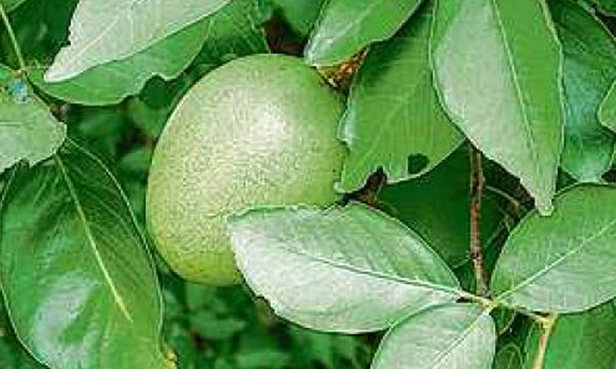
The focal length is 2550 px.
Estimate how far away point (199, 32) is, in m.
0.852
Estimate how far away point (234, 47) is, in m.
0.908
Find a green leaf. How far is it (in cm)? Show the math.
Location: (339, 266)
Endpoints: (233, 247), (458, 291)
Size in the image = √((458 - 233)² + (291 - 247)²) = 229 px
Actual size ≈ 6.8 cm
Distance from the camera = focal length · actual size / size in the image = 2550 · 6.8 / 229 = 75.7 cm
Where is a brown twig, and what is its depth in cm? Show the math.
Location: (476, 220)
Endpoints: (474, 147), (480, 294)
Size in the image = √((480 - 474)² + (294 - 147)²) = 147 px
Actual size ≈ 4.9 cm
Distance from the camera = focal length · actual size / size in the image = 2550 · 4.9 / 147 = 85.0 cm
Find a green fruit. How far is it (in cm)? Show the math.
Location: (239, 158)
Endpoints: (160, 253), (313, 70)
Size in the image = √((313 - 160)² + (253 - 70)²) = 239 px
Actual size ≈ 7.7 cm
Distance from the camera = focal length · actual size / size in the image = 2550 · 7.7 / 239 = 82.2 cm
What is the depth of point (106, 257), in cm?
86.3
